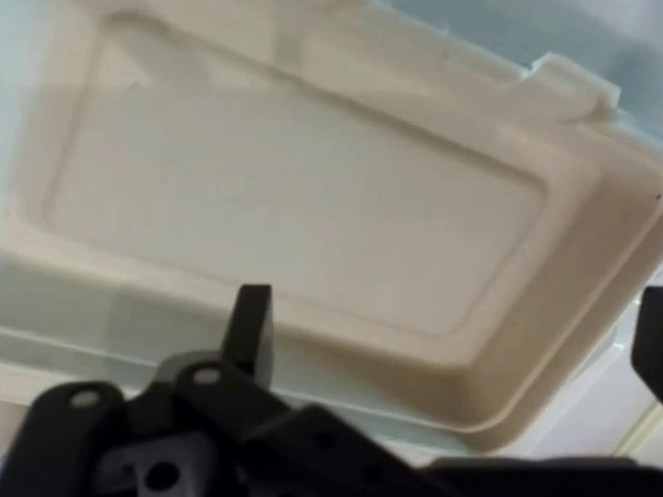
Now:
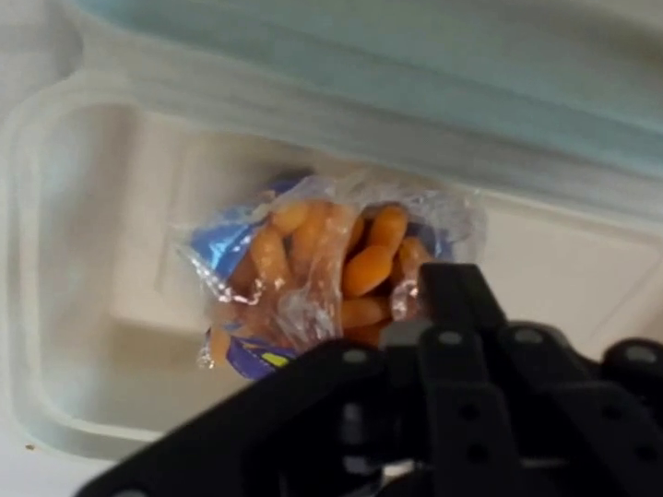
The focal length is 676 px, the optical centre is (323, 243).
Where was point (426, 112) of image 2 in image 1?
hidden
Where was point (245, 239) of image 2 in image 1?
hidden
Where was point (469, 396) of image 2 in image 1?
on the gripper
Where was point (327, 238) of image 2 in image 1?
hidden
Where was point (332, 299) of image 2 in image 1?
out of view
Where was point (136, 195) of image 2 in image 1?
out of view
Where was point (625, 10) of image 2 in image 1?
[290, 322]
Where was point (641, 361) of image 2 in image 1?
on the gripper
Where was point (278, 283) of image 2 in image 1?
out of view
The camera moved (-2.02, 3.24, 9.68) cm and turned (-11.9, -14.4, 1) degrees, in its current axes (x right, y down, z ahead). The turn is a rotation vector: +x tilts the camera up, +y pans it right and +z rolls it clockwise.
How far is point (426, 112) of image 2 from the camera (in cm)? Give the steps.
Match in image 1: hidden, so can't triangulate
Depth ~ 15.9 cm
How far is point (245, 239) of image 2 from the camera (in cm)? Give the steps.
Match in image 1: hidden, so can't triangulate
Depth ~ 19.7 cm
